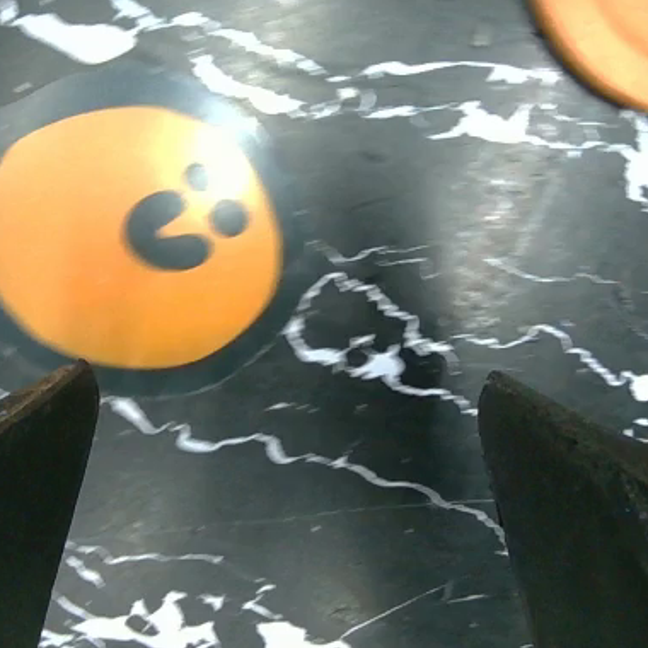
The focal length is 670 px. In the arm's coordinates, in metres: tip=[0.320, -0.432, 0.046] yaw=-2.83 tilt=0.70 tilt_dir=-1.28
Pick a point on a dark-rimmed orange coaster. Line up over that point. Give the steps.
Dark-rimmed orange coaster: pixel (123, 225)
Where the gripper would land: (283, 354)
Gap right in the picture ≈ -0.040 m
Gap up in the picture ≈ 0.033 m
Picture right, in the arm's axes = (cos(yaw), sin(yaw)) = (cos(-2.83), sin(-2.83)) = (-0.952, -0.307)
Picture up, in the arm's axes = (-sin(yaw), cos(yaw)) = (0.307, -0.952)
Move = gap right × picture right + gap up × picture up = -0.040 × (-0.952, -0.307) + 0.033 × (0.307, -0.952) = (0.048, -0.019) m
Target = tip + move = (0.320, -0.432) + (0.048, -0.019) = (0.368, -0.451) m
Distance to move = √(0.048² + (-0.019)²) = 0.052 m
Lined up to begin with (within 0.02 m)? 0.052 ≥ 0.02, so no
